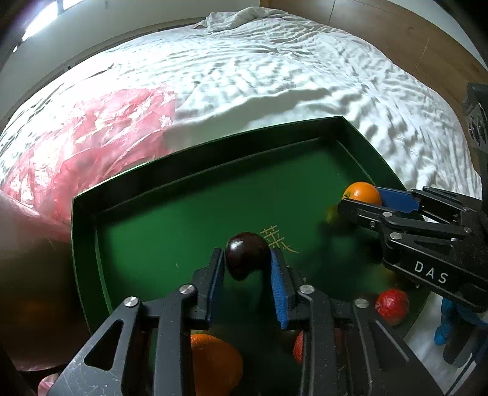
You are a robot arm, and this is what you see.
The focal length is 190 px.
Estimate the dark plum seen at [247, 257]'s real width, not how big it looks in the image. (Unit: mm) Looks like 29 mm.
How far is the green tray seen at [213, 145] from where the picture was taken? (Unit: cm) 15 cm or so.
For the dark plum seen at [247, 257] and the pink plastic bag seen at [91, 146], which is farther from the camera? I think the pink plastic bag.
